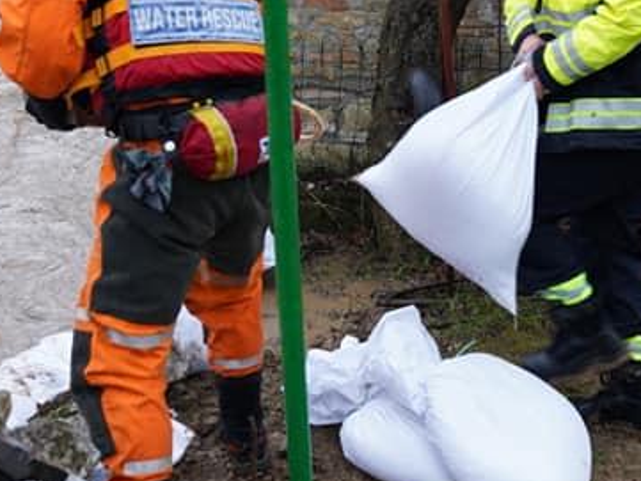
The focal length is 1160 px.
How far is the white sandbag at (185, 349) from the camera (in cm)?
407.4
